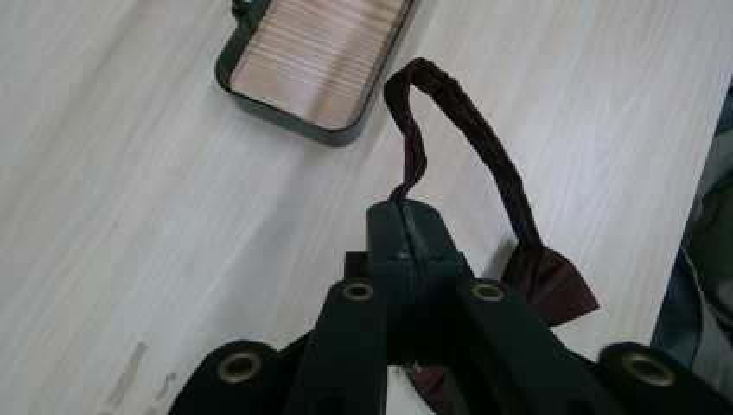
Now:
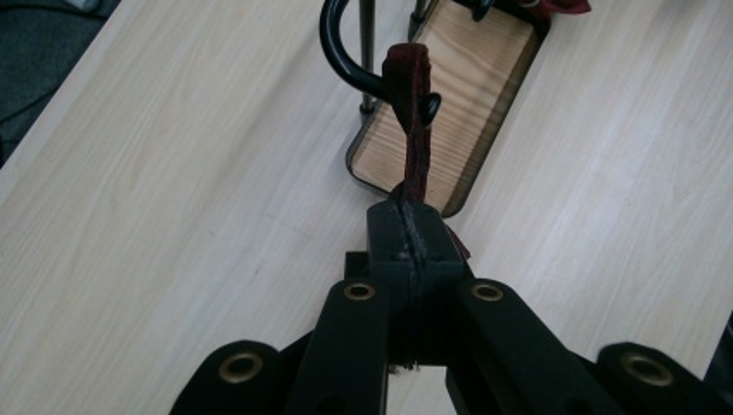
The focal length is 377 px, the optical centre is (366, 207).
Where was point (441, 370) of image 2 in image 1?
hidden
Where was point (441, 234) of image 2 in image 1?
on the gripper
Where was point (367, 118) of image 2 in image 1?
[240, 20]
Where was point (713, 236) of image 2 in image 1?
[658, 142]
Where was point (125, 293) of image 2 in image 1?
out of view
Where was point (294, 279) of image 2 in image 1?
[164, 228]
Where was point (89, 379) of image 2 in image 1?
out of view
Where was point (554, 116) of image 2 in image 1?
[472, 20]
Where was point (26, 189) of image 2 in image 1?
out of view
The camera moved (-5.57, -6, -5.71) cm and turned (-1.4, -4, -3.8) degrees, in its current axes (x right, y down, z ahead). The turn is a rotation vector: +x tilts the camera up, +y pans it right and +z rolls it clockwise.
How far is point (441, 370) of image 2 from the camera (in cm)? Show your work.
Match in image 1: hidden, so can't triangulate
Depth by eye ≈ 29.4 cm
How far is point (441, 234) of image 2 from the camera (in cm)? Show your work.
Match in image 1: it moves with the camera, so can't triangulate
Depth by eye ≈ 9.4 cm
